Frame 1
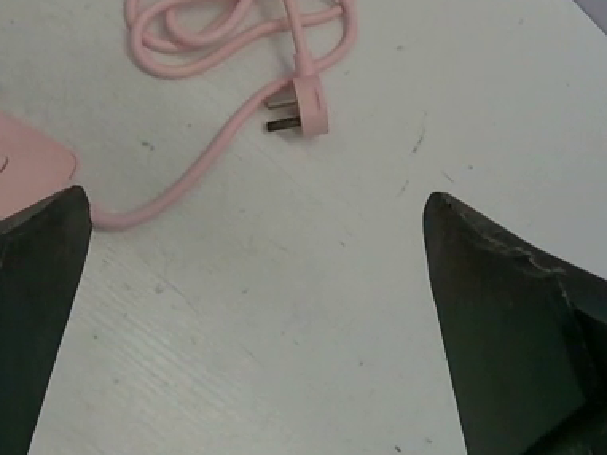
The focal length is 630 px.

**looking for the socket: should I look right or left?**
left

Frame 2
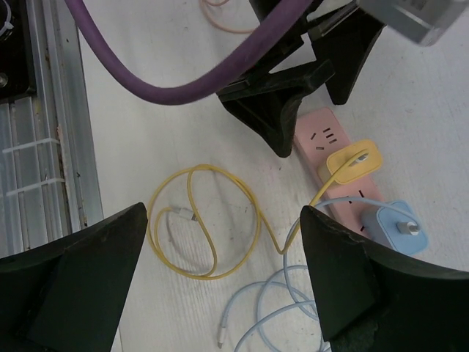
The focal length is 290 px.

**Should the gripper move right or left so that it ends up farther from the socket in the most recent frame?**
left

